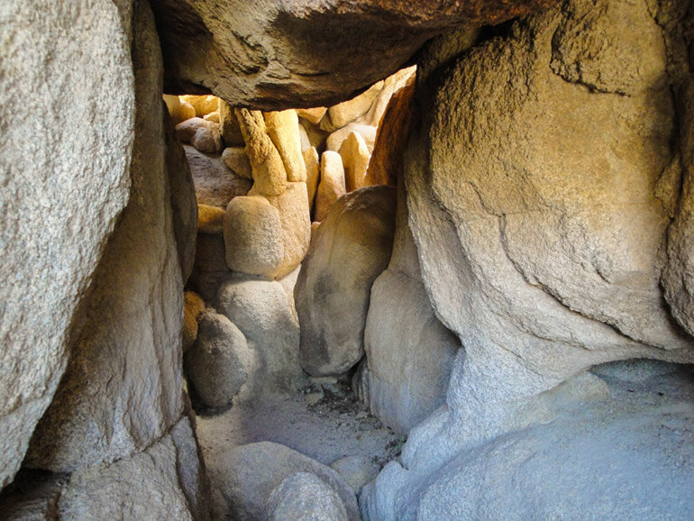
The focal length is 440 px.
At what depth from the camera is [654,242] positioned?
1044 millimetres

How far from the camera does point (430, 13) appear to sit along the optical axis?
2.99ft

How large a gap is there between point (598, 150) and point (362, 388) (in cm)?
203

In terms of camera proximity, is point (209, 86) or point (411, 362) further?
point (411, 362)

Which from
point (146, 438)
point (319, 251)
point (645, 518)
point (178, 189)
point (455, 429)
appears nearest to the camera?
point (645, 518)

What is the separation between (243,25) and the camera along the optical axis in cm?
124

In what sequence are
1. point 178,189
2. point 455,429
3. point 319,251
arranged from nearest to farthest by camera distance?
point 455,429
point 178,189
point 319,251

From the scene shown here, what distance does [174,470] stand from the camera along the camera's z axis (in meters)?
1.24

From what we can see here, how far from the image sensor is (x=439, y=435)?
5.20ft

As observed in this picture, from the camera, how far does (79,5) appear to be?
67 centimetres

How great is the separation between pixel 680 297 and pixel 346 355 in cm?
207

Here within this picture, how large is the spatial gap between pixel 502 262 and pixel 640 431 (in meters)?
0.58

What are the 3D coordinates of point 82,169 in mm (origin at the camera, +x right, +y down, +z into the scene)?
(-410, -142, 675)

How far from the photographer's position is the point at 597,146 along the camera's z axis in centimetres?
109

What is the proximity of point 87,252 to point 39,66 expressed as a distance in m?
0.28

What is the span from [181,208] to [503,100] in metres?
1.49

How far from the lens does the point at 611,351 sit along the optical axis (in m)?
1.23

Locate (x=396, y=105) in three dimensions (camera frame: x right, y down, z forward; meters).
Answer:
(0.32, -1.00, 2.83)

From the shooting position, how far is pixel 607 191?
3.53 ft

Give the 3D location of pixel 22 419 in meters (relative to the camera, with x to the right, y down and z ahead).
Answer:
(-0.51, 0.25, 0.69)

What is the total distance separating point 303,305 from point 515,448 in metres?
1.89

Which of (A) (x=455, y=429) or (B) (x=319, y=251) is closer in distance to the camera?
(A) (x=455, y=429)

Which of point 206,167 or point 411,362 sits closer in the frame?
point 411,362
